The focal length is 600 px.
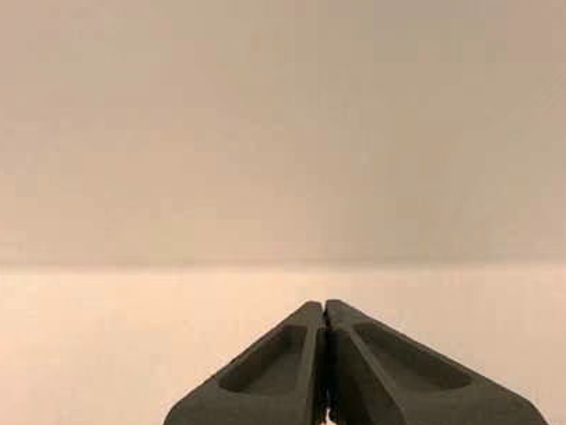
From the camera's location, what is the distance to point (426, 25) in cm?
50.4

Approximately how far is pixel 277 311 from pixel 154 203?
17.2 cm

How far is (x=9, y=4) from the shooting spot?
1.755ft

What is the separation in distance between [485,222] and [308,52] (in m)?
0.247

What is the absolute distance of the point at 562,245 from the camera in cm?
59.9

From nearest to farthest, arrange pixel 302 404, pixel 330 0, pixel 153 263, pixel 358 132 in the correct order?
pixel 302 404 < pixel 330 0 < pixel 358 132 < pixel 153 263

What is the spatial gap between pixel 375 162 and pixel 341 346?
47.0cm

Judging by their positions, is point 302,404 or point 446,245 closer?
point 302,404

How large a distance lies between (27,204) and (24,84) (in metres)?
0.142

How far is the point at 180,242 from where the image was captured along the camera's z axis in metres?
0.655

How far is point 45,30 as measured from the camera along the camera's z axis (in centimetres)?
54.3

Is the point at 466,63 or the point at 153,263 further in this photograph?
the point at 153,263

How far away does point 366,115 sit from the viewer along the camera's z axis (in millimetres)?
549

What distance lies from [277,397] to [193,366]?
0.512 m

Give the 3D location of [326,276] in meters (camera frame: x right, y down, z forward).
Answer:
(0.049, 0.071, 0.662)

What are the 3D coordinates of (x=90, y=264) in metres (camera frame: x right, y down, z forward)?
(-0.223, 0.061, 0.691)

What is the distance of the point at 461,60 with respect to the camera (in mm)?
517

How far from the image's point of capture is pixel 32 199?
64.9cm

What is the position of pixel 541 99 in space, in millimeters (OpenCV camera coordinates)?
(233, -101, 529)

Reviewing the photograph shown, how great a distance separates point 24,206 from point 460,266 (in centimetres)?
47.8

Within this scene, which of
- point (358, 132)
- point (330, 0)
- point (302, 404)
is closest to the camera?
point (302, 404)

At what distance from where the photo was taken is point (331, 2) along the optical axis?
50.1 centimetres

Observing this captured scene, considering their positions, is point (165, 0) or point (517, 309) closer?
point (165, 0)
